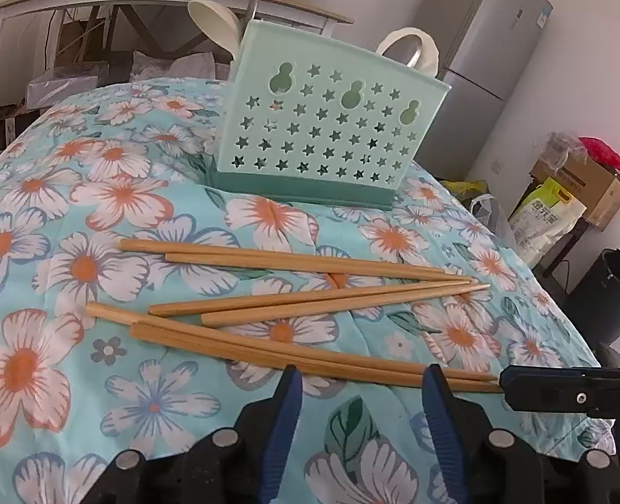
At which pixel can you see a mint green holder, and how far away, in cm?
[325,140], 26.4 cm

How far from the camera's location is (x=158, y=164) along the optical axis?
0.242 meters

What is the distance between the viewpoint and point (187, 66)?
4.012 feet

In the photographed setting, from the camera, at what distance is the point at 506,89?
1.788 m

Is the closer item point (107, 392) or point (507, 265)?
point (107, 392)

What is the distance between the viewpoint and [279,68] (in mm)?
211

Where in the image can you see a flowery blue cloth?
[30,364]

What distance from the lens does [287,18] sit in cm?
80.0

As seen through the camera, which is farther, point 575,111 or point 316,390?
point 575,111

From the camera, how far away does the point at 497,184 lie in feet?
6.529

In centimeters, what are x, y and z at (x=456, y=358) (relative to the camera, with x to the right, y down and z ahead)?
(8.8, 6.4, 18.3)

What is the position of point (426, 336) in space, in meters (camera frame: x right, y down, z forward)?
(0.071, 0.051, 0.192)

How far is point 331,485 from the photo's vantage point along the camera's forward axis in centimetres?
10.6

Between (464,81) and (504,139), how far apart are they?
52.7 cm

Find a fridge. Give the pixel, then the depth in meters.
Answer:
(489,36), 1.498 meters

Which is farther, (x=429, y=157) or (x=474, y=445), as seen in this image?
(x=429, y=157)

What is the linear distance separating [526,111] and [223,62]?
1.838m

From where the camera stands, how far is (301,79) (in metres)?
0.223

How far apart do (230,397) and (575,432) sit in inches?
8.72

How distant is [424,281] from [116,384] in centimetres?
21.5
